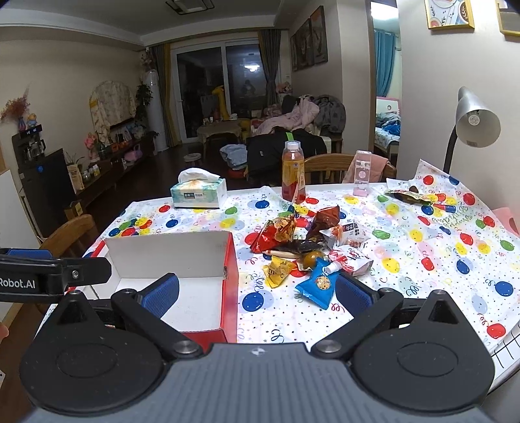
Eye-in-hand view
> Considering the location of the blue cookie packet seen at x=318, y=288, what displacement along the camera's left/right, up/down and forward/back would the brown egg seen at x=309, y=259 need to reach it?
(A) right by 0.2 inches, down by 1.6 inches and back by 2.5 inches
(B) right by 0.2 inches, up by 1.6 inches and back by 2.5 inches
A
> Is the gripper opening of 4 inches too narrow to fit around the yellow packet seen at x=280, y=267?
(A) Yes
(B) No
B
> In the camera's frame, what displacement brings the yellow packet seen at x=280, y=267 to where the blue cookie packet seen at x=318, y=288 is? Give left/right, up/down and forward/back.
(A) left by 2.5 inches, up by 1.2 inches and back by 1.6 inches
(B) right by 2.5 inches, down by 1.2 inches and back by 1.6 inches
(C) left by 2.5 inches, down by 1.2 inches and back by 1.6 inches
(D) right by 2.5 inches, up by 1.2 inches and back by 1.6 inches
B
